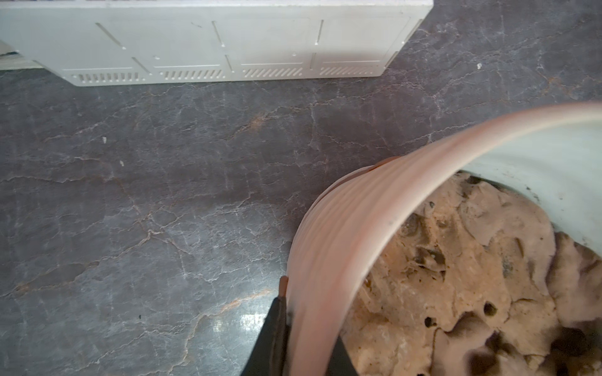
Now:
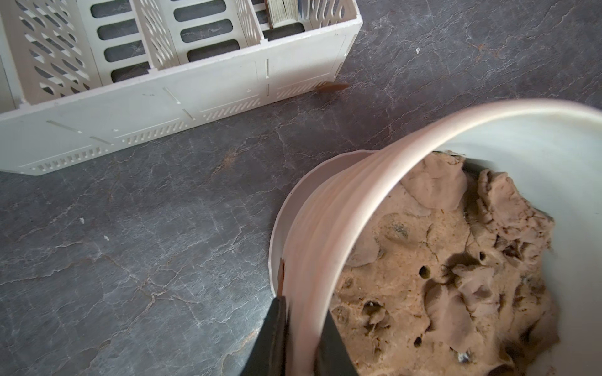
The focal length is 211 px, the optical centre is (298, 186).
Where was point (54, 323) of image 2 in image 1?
[53, 228]
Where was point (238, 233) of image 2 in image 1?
[246, 198]
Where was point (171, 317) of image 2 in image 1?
[160, 259]
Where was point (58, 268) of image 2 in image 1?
[71, 178]
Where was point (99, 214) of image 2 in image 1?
[121, 138]
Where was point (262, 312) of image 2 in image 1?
[250, 284]
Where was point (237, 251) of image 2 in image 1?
[240, 215]
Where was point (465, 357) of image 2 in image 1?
out of view
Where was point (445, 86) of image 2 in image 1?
[501, 111]
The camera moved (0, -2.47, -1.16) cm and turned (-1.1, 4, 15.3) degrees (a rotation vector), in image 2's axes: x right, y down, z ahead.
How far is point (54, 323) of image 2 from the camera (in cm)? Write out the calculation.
In image 1: (53, 228)
Lens distortion: small, but non-square pixels can throw off triangulation
Depth ≈ 20.2 cm
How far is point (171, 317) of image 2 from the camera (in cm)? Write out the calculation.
In image 1: (160, 259)
Lens distortion: small, but non-square pixels can throw off triangulation
Depth ≈ 21.5 cm
